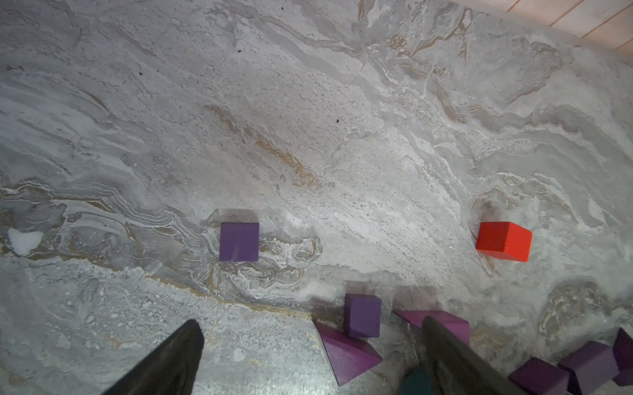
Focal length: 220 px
[INFO] gripper opening for the purple cube: 30 mm
[INFO] d(the purple cube @ (x=238, y=241), the purple wedge @ (x=346, y=355)): 117 mm
